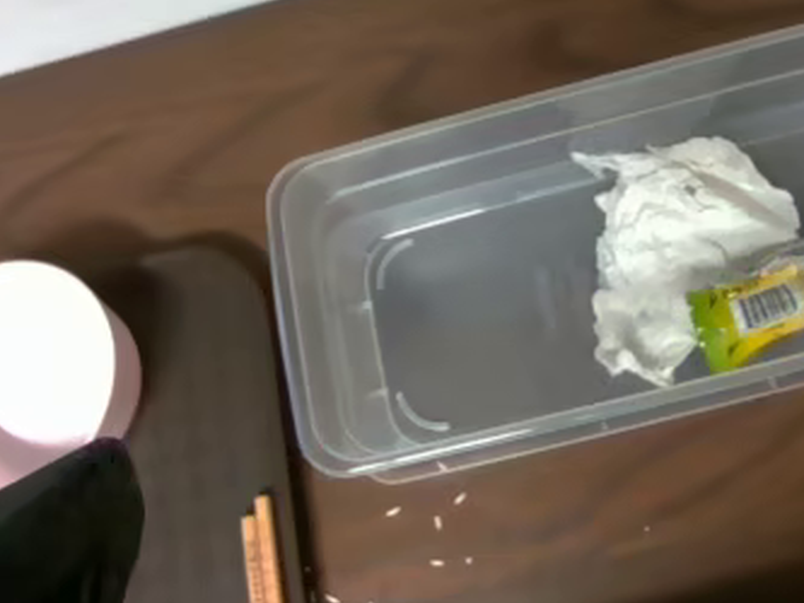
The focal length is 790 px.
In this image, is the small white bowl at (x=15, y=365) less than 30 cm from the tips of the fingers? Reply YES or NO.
NO
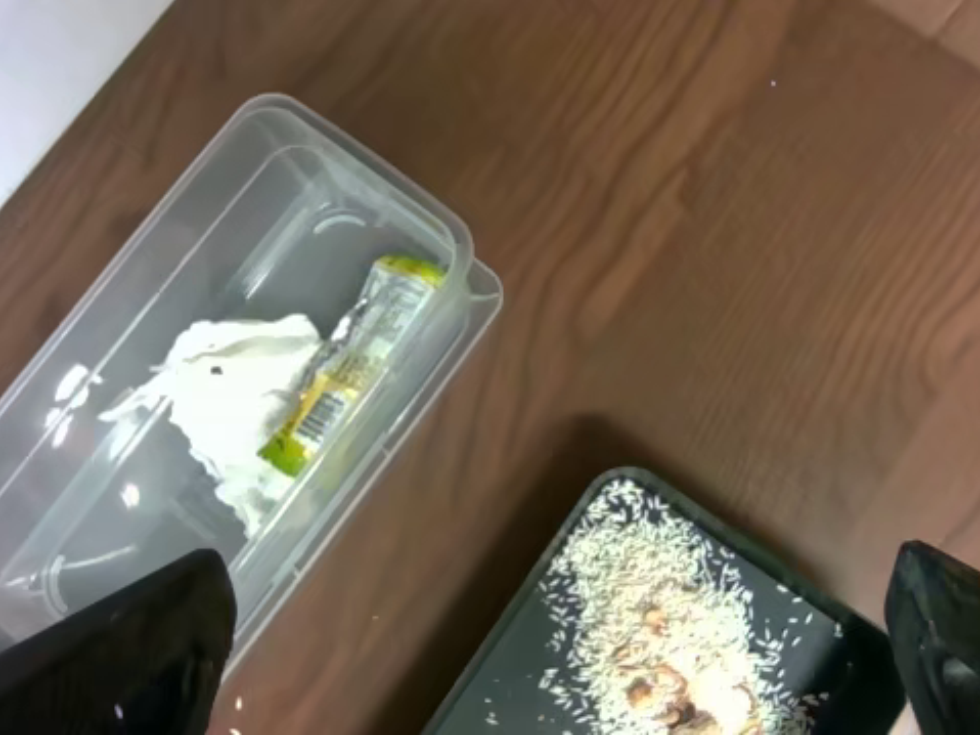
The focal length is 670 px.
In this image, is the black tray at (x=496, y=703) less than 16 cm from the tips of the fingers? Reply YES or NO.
NO
